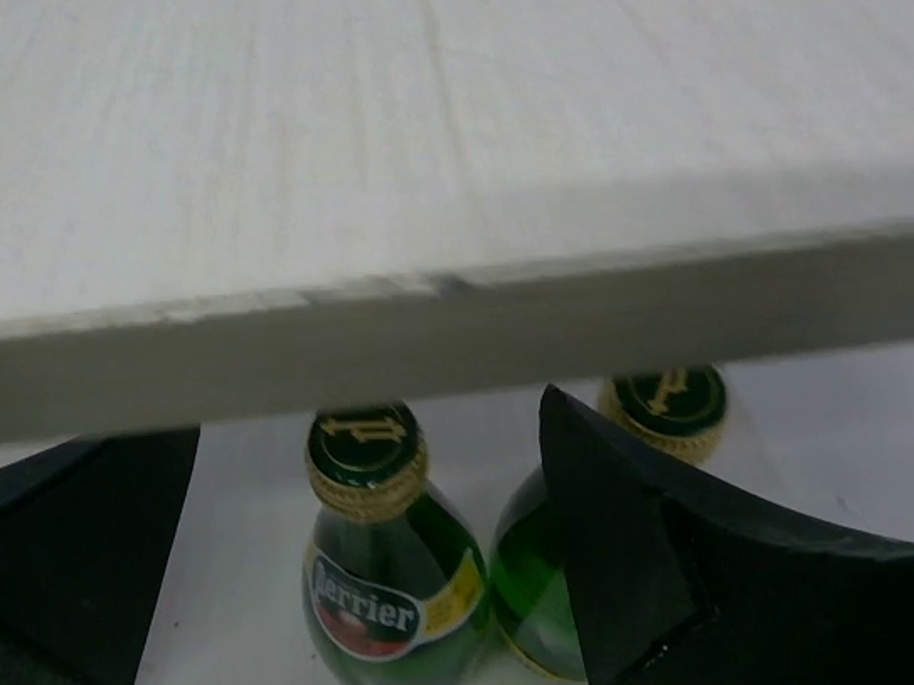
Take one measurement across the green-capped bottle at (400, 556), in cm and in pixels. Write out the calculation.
Actual size ≈ 5.1 cm
Endpoints: (304, 568), (476, 548)
Apparent size = sqrt((476 - 304)^2 + (568 - 548)^2) = 173 px
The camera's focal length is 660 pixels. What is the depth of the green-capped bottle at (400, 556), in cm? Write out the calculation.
Distance from the camera = focal length * actual size / apparent size = 660 * 5.1 / 173 = 19.5 cm
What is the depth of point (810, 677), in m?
0.056
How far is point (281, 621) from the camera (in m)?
0.298
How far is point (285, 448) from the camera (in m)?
0.352
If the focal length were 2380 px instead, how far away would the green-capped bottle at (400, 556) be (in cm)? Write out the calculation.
Distance from the camera = focal length * actual size / apparent size = 2380 * 5.1 / 173 = 70.2 cm
